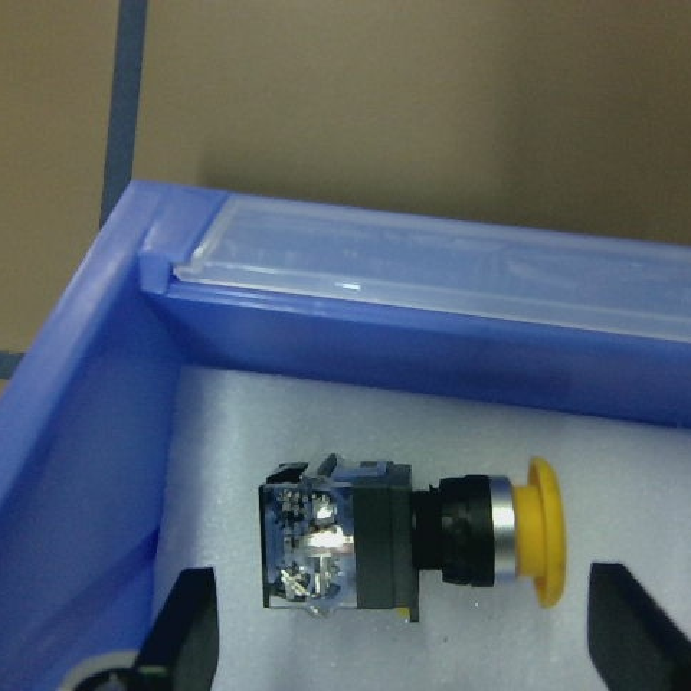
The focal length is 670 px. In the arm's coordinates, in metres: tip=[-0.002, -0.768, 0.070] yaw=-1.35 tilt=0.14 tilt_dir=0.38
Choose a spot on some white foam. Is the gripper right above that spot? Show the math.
White foam: pixel (654, 495)
Going straight down, the gripper lands at: (396, 574)
Offset right in the picture ≈ 0.079 m
Offset up in the picture ≈ 0.013 m
Picture right, in the arm's axes = (cos(yaw), sin(yaw)) = (cos(-1.35), sin(-1.35)) = (0.219, -0.976)
Picture up, in the arm's axes = (-sin(yaw), cos(yaw)) = (0.976, 0.219)
Move = offset right × picture right + offset up × picture up = 0.079 × (0.219, -0.976) + 0.013 × (0.976, 0.219) = (0.030, -0.074) m
New position = tip + move = (-0.002, -0.768) + (0.030, -0.074) = (0.028, -0.842) m
Distance to move = √(0.030² + (-0.074)²) = 0.080 m
Lined up (within 0.02 m)? 0.080 ≥ 0.02, so no
